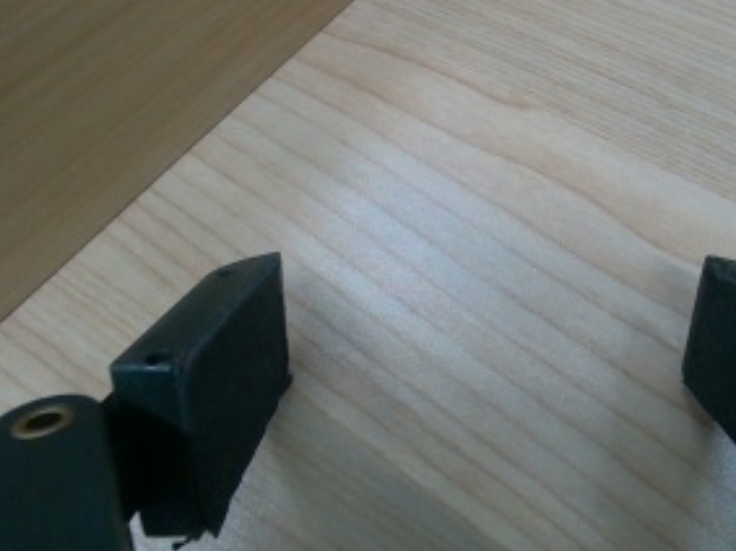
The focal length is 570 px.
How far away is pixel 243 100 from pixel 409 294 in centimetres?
6.6

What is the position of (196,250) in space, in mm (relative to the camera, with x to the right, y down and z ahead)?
(-35, -5, 121)

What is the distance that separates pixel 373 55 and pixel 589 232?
0.231 feet

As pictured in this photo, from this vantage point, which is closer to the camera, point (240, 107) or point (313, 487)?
point (313, 487)

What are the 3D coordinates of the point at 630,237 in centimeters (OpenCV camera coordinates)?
(5.3, -0.8, 10.9)

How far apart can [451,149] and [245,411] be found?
2.92 inches

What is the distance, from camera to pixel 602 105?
0.126 metres

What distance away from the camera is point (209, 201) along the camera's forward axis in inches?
4.96

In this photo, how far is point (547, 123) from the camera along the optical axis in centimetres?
12.5

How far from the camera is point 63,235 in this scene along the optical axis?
0.401 ft

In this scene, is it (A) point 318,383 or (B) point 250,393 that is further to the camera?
(A) point 318,383

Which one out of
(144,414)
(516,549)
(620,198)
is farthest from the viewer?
(620,198)

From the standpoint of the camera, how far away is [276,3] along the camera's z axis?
136mm

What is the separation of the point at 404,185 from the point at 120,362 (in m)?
0.072

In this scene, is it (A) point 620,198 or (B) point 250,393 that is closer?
(B) point 250,393

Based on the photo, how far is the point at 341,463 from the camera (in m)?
0.096

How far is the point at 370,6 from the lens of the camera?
15.1cm

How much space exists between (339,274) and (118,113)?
0.183 ft

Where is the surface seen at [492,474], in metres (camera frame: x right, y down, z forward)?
(0.021, 0.033, 0.092)

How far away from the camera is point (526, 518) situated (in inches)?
3.48

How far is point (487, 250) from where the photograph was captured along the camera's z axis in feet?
0.366

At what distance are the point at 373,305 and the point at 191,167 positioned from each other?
0.055 meters

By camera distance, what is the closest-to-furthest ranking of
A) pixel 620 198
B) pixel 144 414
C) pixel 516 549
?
pixel 144 414, pixel 516 549, pixel 620 198
